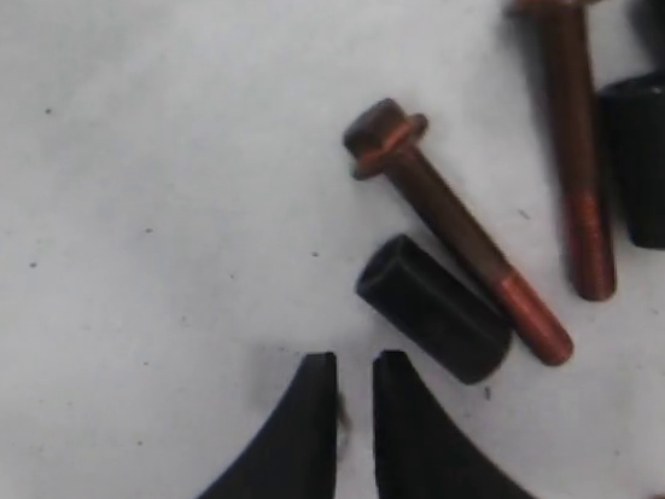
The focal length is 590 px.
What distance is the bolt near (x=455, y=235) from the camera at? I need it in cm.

12.9 centimetres.

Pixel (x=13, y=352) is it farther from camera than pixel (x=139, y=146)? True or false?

True.

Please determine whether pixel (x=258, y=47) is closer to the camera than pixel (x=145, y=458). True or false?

True.

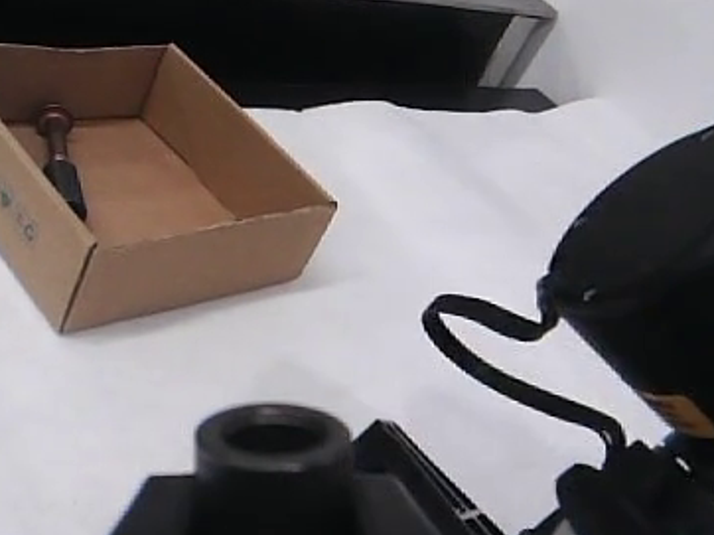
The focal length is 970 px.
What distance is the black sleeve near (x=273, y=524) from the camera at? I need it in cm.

10.1 centimetres.

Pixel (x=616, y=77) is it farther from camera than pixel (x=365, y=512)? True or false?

True.

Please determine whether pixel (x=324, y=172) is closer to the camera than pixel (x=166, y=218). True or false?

False.

